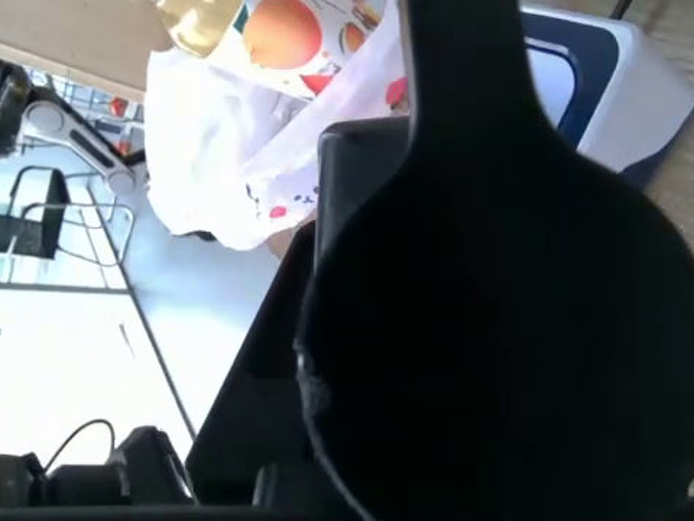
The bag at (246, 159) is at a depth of 33.2 centimeters.
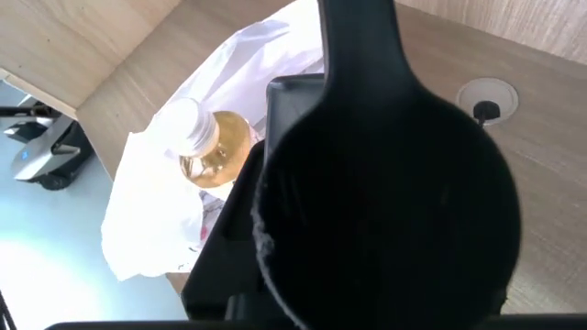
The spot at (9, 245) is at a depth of 156.6 centimeters.
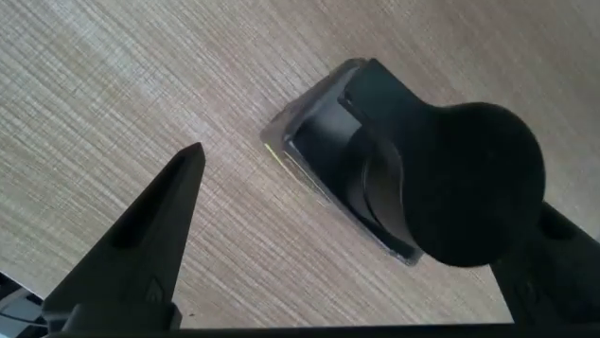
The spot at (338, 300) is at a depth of 21.3 centimeters.
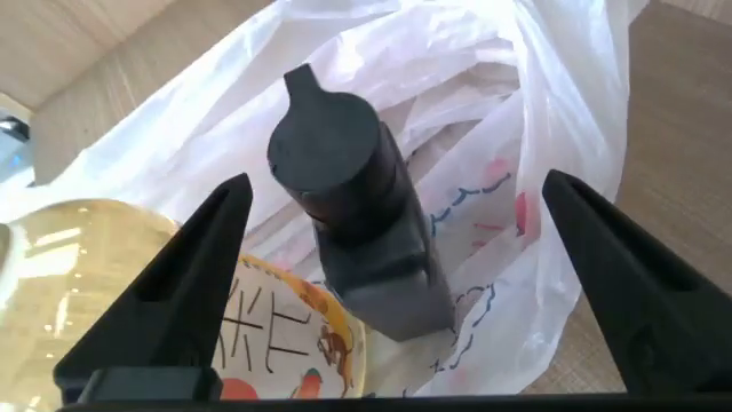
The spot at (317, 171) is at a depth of 11.1 centimeters.
